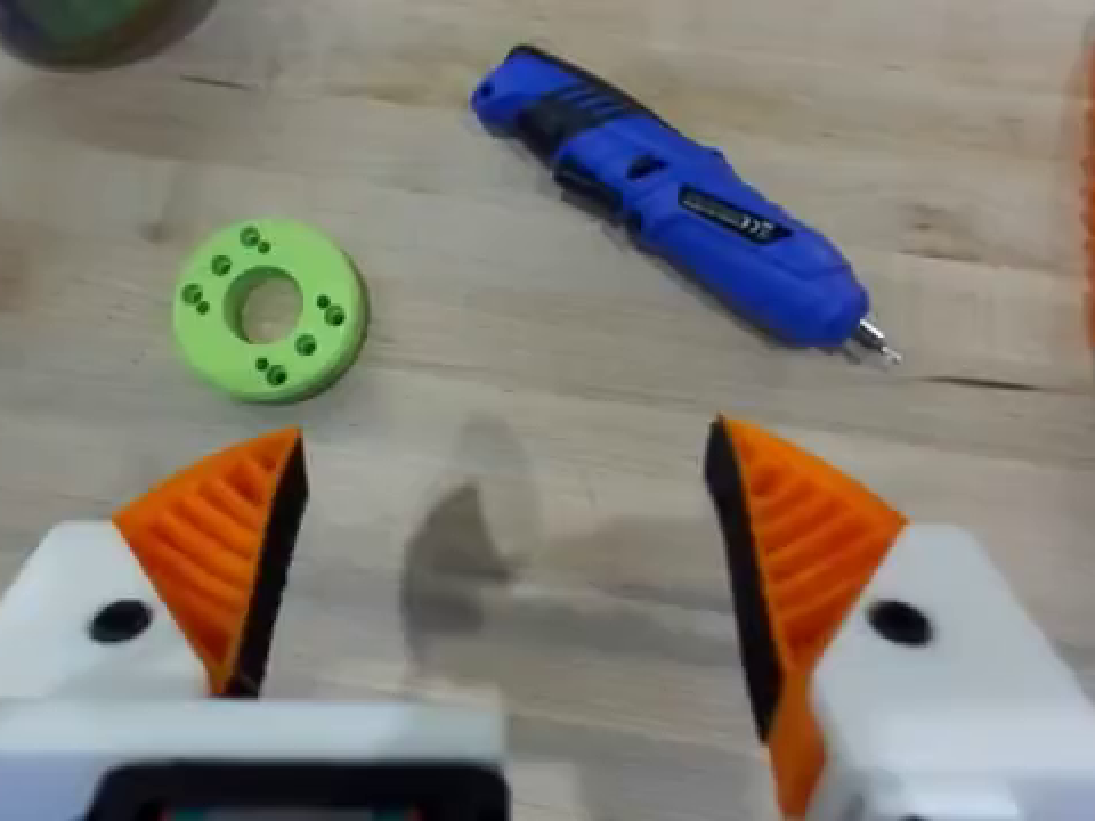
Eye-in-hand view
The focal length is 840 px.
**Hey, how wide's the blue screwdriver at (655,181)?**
2.0 in

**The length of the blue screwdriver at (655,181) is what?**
8.8 in

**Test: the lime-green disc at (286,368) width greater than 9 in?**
No

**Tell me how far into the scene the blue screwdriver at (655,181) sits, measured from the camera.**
14.7 in

